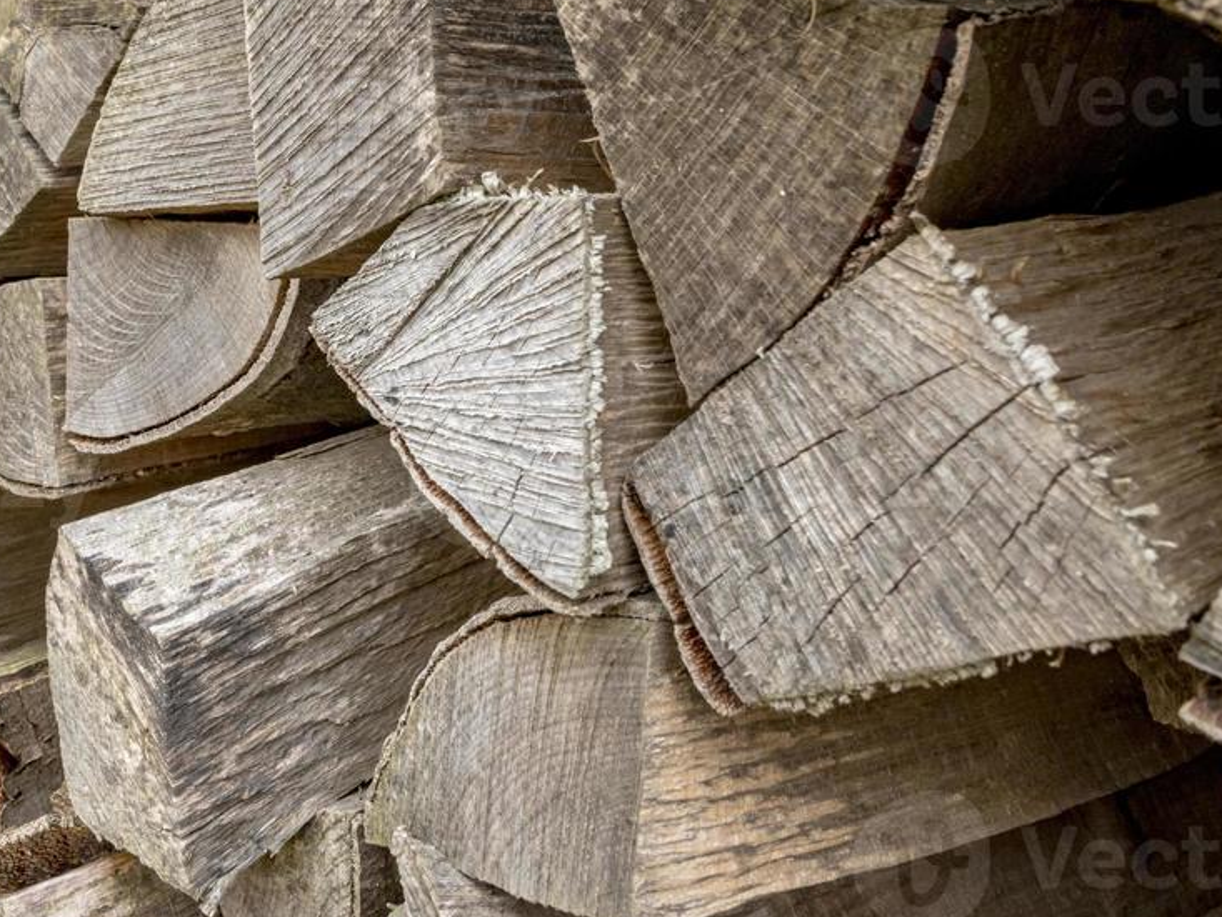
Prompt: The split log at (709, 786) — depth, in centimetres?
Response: 63.1 centimeters.

